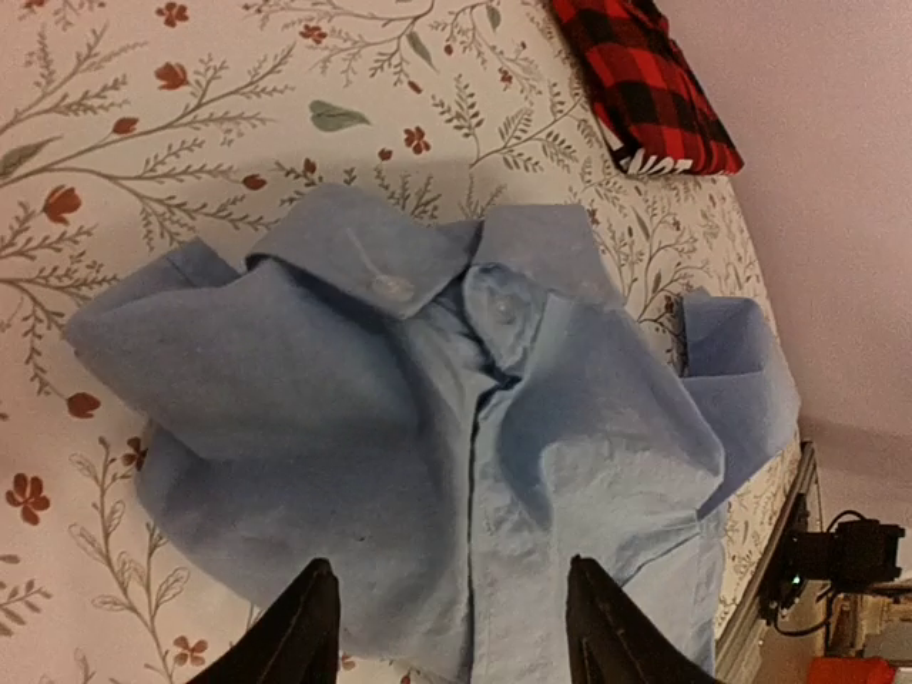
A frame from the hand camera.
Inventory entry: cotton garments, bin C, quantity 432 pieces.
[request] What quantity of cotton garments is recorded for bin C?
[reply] The recorded quantity is 432 pieces.
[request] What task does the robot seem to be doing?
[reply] Folding or arranging laundry
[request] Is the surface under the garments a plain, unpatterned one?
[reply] No, it has a floral print.
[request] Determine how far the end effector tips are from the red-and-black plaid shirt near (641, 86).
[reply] 37.6 centimeters.
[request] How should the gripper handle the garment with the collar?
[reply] Pinch the fabric gently near its edges and lift slowly so it doesn't bunch up.
